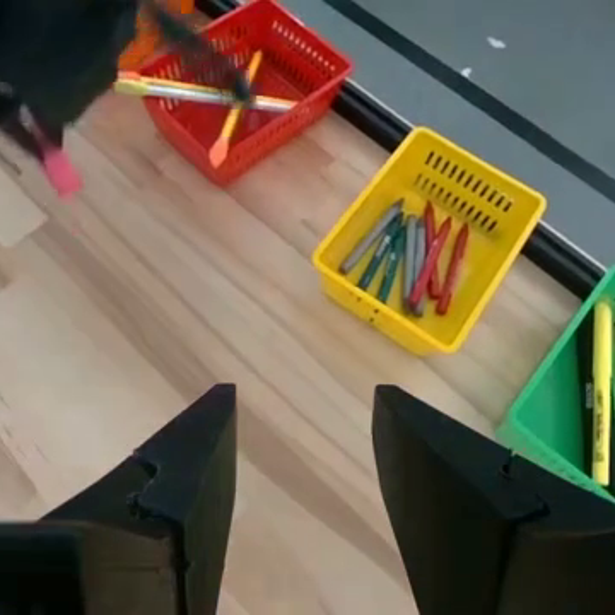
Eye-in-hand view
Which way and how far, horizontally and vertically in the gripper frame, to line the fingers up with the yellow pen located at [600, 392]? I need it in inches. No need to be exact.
9 inches right, then 5 inches down

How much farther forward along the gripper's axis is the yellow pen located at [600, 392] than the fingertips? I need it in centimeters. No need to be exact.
~24 centimeters

